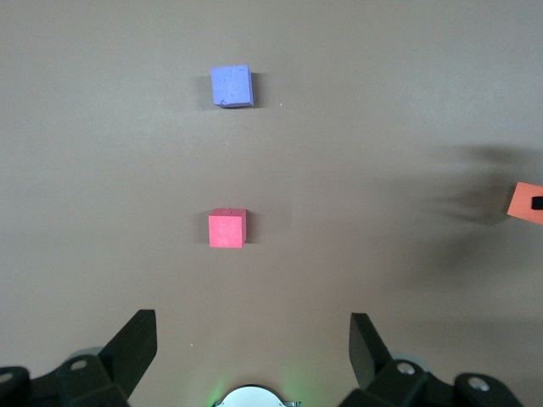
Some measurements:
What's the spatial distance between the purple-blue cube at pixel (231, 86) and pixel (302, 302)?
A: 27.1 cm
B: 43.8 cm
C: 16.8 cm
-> B
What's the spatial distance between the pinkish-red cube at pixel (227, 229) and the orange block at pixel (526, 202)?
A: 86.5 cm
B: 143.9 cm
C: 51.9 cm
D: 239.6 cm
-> C
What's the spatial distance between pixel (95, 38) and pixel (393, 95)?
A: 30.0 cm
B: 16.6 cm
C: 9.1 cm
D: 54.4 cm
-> D
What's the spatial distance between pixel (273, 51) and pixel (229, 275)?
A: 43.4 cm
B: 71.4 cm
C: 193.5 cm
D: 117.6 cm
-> A
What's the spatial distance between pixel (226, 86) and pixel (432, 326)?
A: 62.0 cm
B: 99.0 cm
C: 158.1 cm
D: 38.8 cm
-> A
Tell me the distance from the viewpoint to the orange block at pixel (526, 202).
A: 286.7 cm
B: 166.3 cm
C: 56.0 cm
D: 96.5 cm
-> C
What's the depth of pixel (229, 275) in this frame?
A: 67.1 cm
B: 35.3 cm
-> A
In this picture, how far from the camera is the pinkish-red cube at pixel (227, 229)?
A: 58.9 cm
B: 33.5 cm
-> A
